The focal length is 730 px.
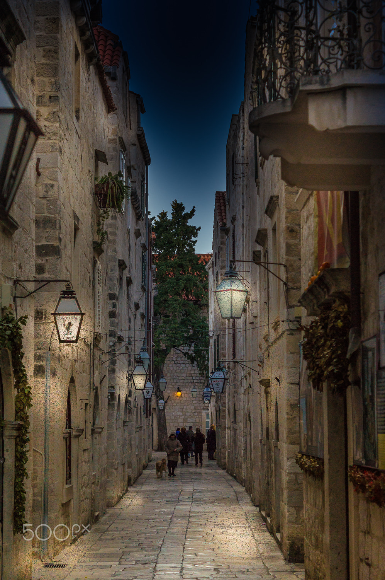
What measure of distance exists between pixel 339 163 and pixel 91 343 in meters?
9.76

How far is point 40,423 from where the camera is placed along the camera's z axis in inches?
413

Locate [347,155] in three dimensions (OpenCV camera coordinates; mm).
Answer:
(1187, -1029, 5566)

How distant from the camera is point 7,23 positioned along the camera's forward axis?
7895 millimetres

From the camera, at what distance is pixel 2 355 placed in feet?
25.9

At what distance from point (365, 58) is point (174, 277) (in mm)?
37424

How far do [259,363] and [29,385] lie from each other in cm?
843

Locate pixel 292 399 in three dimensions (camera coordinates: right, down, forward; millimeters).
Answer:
(1494, 1623, 10836)

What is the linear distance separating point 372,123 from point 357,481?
2.83 m

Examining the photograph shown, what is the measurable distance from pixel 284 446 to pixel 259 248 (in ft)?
22.6

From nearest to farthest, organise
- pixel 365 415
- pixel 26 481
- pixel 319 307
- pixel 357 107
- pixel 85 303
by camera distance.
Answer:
pixel 357 107
pixel 365 415
pixel 319 307
pixel 26 481
pixel 85 303

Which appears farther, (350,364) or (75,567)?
(75,567)

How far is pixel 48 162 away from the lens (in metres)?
10.9

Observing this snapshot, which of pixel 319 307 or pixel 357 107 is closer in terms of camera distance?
pixel 357 107

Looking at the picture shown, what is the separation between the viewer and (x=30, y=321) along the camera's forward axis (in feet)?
30.7

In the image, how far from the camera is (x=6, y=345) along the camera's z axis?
25.4 ft

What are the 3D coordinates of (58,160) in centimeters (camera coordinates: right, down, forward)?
(-202, -195, 1095)

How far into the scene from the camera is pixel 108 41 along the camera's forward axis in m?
21.8

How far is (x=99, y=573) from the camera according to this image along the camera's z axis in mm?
9656

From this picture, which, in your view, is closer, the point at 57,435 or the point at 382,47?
the point at 382,47

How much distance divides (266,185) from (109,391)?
7.23m

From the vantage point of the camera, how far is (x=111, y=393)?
61.0 ft

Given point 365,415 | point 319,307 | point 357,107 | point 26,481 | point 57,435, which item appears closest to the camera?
point 357,107
